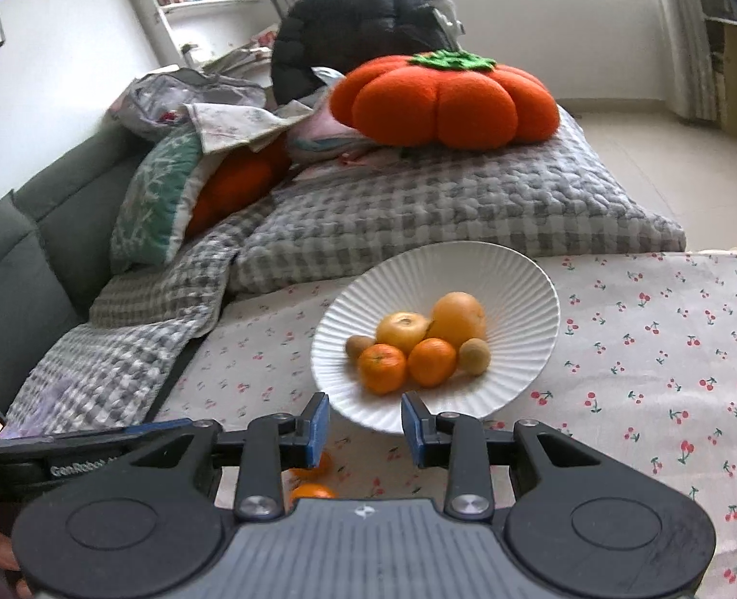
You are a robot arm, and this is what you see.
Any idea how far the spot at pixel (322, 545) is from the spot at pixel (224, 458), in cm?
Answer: ~4.9 cm
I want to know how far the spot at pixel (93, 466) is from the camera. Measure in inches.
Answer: ~4.2 in
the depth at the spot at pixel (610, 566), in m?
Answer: ~0.033 m
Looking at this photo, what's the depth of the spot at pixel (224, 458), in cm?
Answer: ~8.3 cm
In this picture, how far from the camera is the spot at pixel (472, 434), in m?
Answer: ~0.085 m
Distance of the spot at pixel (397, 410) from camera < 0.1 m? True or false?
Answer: false
